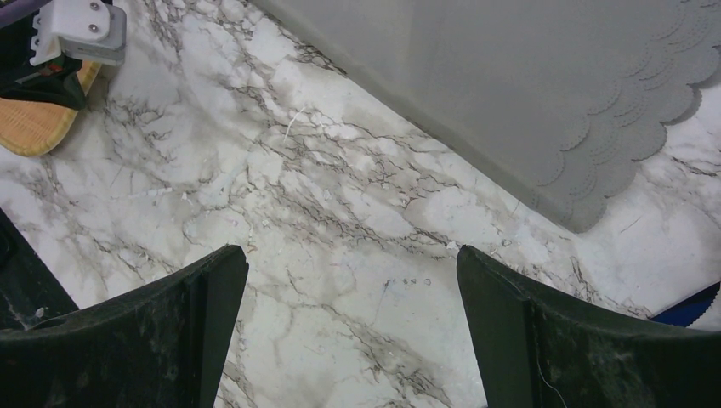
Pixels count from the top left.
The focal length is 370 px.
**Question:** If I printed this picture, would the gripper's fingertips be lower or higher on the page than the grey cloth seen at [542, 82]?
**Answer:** The gripper's fingertips are lower in the picture.

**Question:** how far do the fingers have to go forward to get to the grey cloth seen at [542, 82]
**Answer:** Close to 18.9 cm.

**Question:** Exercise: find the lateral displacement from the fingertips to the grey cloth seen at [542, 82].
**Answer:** It's 15.3 cm to the right.

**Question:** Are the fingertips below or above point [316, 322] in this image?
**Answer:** In the image, the fingertips are above point [316, 322].

